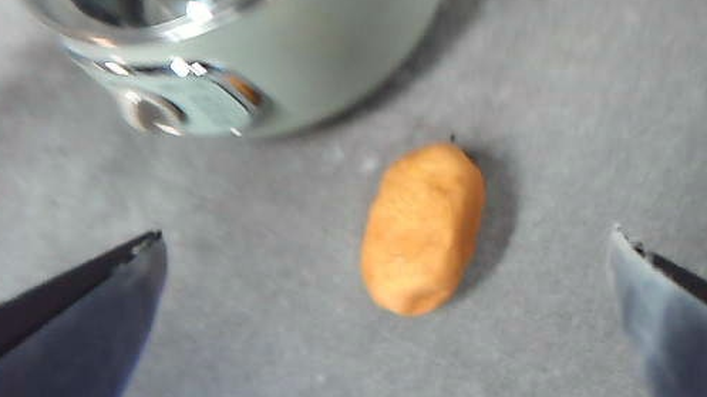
I'm curious how wide the potato is. In centimetres, please. Return JSON.
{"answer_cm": 5.8}
Roughly how long would you say the potato is? In centimetres, please. Return JSON.
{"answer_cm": 9.1}
Find the distance between the potato and the camera. In centimetres, please. Return JSON.
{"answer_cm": 31.5}
